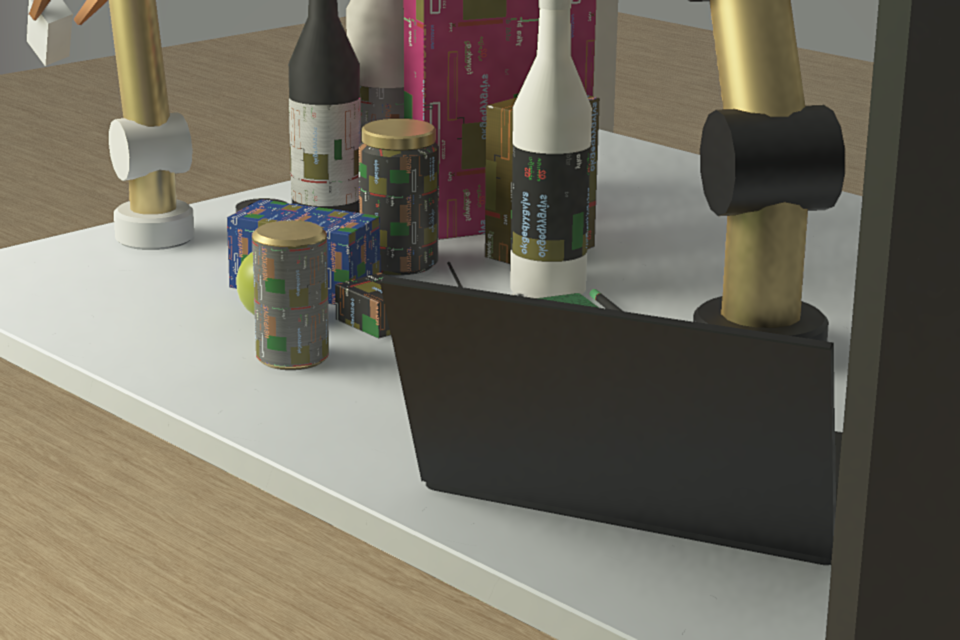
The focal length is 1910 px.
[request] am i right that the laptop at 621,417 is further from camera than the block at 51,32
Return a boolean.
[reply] false
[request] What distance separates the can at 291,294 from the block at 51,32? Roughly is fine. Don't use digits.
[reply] seventy-two centimetres
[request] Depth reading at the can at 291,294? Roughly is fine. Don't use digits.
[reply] one hundred sixty-seven centimetres
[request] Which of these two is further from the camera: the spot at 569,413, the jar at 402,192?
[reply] the jar at 402,192
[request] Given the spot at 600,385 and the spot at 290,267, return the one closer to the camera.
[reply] the spot at 600,385
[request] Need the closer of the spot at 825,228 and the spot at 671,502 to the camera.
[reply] the spot at 671,502
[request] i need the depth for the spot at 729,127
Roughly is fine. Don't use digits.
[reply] one hundred sixty-five centimetres
